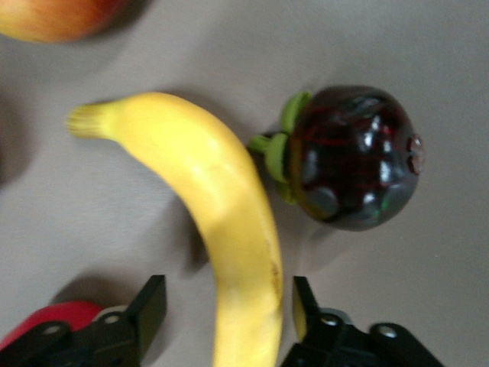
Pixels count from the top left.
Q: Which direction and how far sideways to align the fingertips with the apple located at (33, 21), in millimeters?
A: left 73 millimeters
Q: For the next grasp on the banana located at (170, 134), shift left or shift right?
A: left
